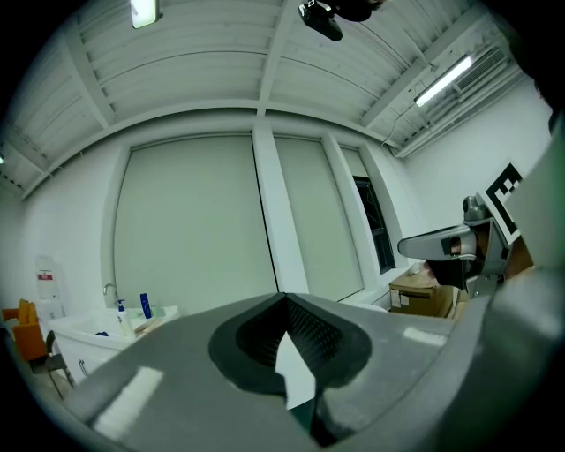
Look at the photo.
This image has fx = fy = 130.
At what distance from the camera does the blinds at pixel <194, 230> appear?
[1] 0.98 metres
[2] 0.60 metres
Answer: 1
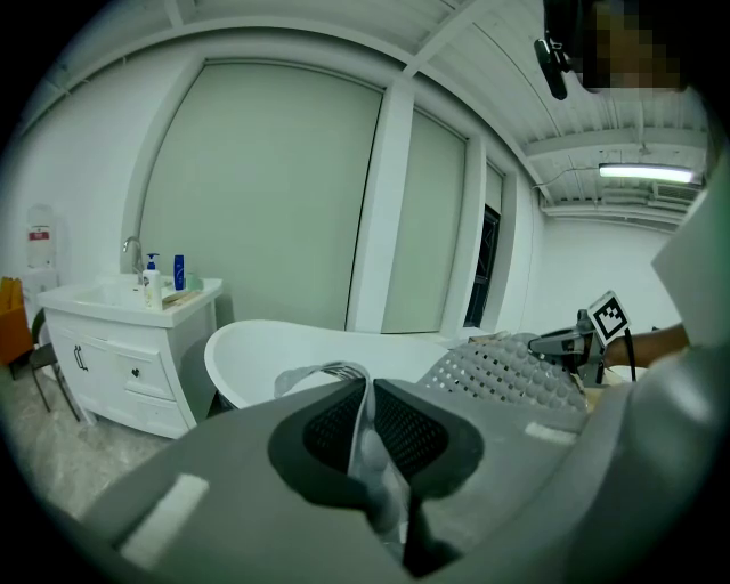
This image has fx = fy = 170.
At what distance from the camera does the surface at <269, 154> appear?
[1] 0.50 metres
[2] 0.79 metres
Answer: 2
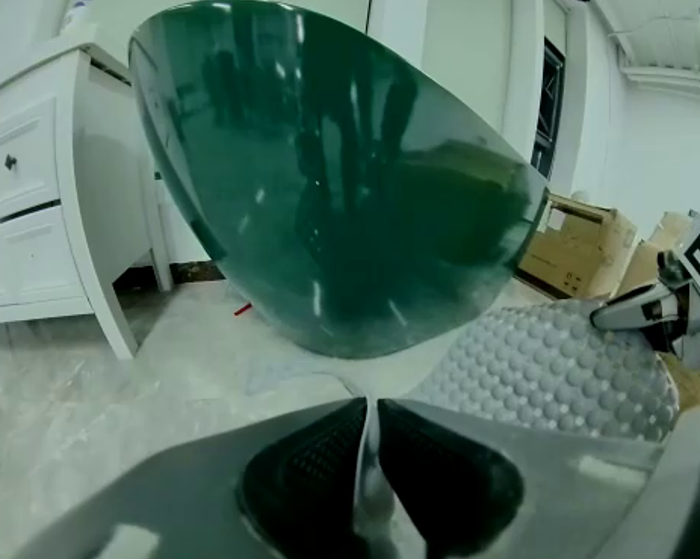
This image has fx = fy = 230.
At what distance from the camera does the surface at <198, 286> appear?
[1] 0.54 metres
[2] 0.33 metres
[3] 0.21 metres
[4] 0.87 metres
Answer: 4
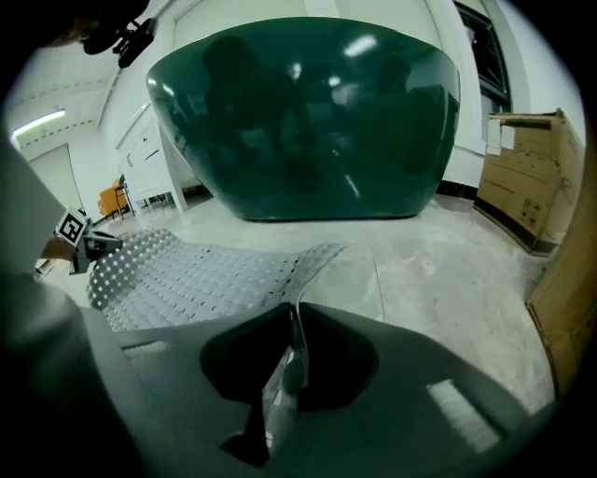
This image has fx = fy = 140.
At what distance from the camera does the bathtub at pixel <308, 120> appear?
[1] 0.24 metres
[2] 0.49 metres
Answer: 1
